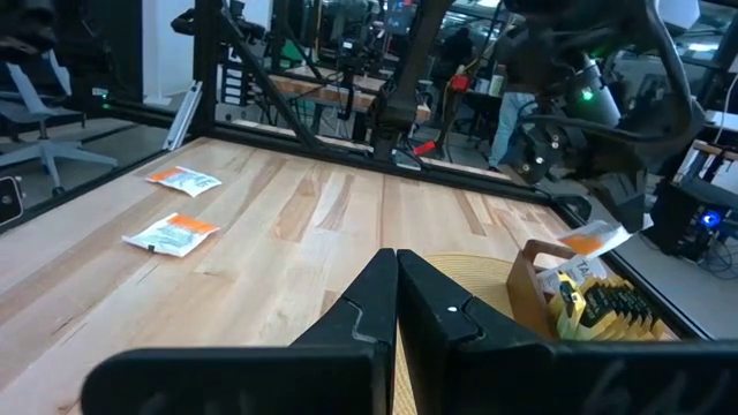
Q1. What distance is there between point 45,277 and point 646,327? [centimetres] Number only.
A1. 49.1

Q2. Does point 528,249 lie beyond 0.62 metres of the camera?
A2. no

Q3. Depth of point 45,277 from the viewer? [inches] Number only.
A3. 12.3

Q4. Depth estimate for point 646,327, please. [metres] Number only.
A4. 0.286

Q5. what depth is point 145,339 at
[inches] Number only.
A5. 10.9

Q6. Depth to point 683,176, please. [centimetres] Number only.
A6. 290.7

